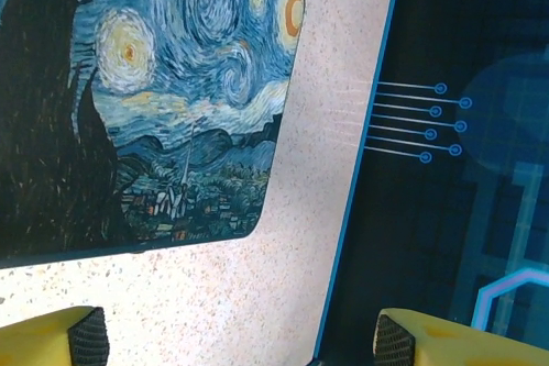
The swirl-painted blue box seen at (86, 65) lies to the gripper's left.
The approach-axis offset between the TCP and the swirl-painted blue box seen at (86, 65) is 0.043m.
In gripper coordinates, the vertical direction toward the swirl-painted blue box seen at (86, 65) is up.
